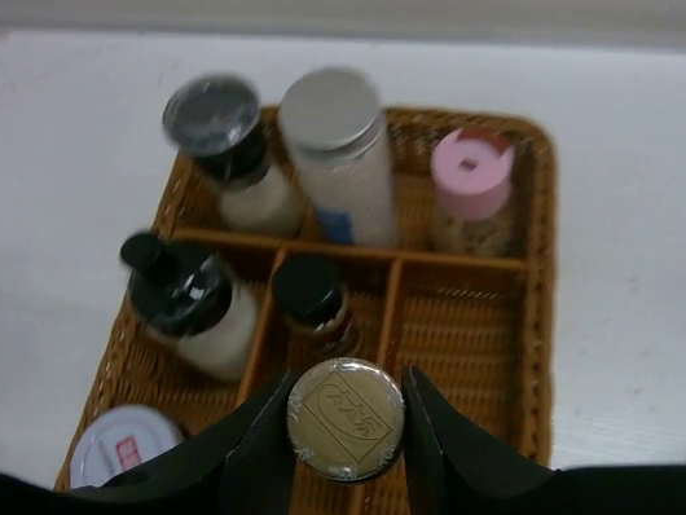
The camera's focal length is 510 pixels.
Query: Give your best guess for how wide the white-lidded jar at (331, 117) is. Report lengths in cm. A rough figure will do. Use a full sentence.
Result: A gripper closing on the white-lidded jar at (331, 117) needs an opening of about 6 cm.
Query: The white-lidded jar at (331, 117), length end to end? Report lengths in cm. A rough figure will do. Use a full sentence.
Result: The maximum extent of the white-lidded jar at (331, 117) is roughly 11 cm.
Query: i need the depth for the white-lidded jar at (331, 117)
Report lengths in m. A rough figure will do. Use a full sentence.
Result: The distance from the camera to the white-lidded jar at (331, 117) is 0.28 m.
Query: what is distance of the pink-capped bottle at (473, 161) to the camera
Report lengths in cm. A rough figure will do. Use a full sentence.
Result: The pink-capped bottle at (473, 161) lies at roughly 30 cm from the camera.
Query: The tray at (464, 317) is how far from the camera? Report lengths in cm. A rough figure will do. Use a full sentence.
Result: The estimated depth of the tray at (464, 317) from the camera is 38 cm.
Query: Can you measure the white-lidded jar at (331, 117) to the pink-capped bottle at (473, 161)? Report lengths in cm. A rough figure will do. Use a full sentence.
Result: The segment joining the white-lidded jar at (331, 117) and the pink-capped bottle at (473, 161) has a length of 9 cm.
